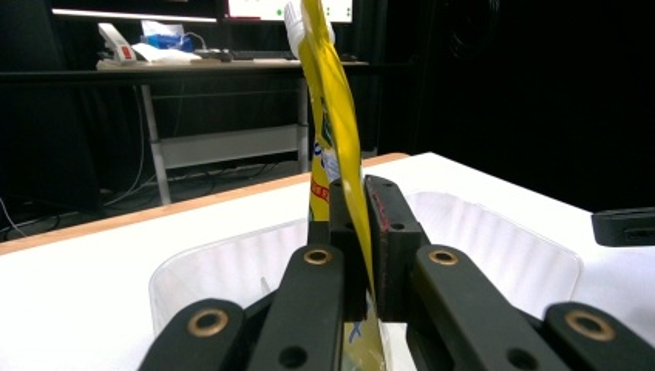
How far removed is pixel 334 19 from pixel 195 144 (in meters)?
0.90

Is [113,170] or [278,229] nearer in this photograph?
[278,229]

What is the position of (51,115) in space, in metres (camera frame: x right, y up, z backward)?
(-1.006, 0.256, -1.216)

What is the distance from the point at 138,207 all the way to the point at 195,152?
16.78 inches

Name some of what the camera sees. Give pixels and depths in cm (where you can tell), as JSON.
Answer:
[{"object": "pouch", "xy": [332, 122]}, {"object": "tub", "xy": [495, 235], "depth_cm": 26.3}]

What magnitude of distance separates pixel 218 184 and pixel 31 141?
2.872 ft

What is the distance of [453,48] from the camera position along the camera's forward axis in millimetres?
1377

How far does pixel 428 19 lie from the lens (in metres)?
1.31

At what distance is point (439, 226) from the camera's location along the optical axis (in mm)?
291

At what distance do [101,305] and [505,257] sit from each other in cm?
32.7

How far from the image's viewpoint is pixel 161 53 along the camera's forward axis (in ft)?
3.79

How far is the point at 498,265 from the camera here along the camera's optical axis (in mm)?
256

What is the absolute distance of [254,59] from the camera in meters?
1.33

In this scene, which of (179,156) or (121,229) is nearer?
(121,229)

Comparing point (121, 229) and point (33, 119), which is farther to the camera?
point (33, 119)

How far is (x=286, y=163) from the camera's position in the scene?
2.27 m

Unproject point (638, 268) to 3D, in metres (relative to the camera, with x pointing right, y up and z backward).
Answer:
(0.330, -0.088, -0.351)

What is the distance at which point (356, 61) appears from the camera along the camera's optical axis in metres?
1.43
